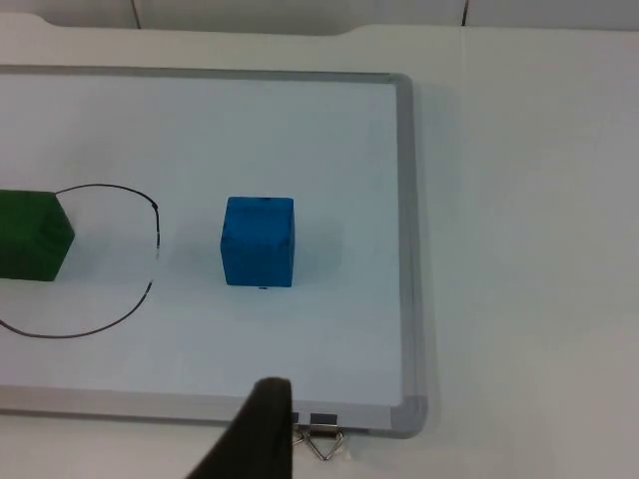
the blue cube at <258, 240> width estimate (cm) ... 5.1
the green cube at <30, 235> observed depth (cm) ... 44.5
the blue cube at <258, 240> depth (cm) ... 42.6
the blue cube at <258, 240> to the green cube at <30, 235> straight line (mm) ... 167
